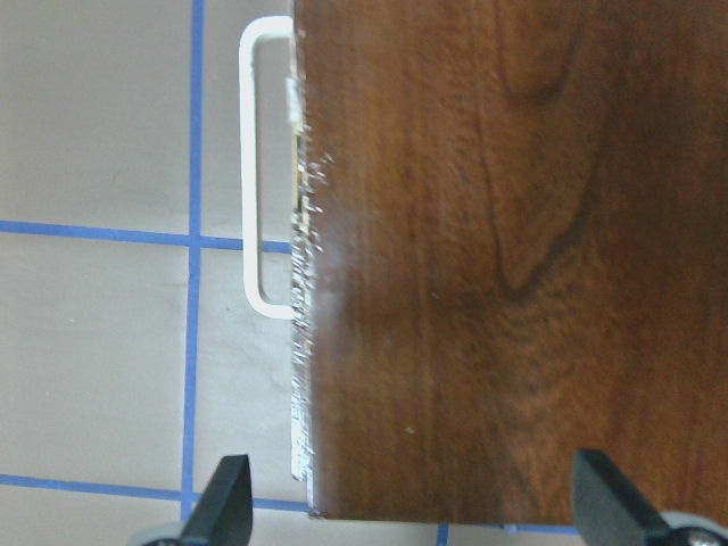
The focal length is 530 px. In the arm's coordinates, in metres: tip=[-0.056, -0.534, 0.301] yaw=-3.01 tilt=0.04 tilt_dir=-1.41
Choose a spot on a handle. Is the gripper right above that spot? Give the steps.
Handle: pixel (264, 29)
Going straight down, the gripper lands at: (394, 378)
Error right in the picture ≈ -0.066 m
Error up in the picture ≈ 0.185 m
Picture right, in the arm's axes = (cos(yaw), sin(yaw)) = (cos(-3.01), sin(-3.01)) = (-0.991, -0.131)
Picture up, in the arm's axes = (-sin(yaw), cos(yaw)) = (0.131, -0.991)
Move = error right · picture right + error up · picture up = -0.066 · (-0.991, -0.131) + 0.185 · (0.131, -0.991) = (0.090, -0.175) m
Target = tip + move = (-0.056, -0.534) + (0.090, -0.175) = (0.034, -0.709) m
Length of the move = √(0.090² + (-0.175)²) = 0.197 m
Lined up (within 0.02 m)? 0.197 ≥ 0.02, so no
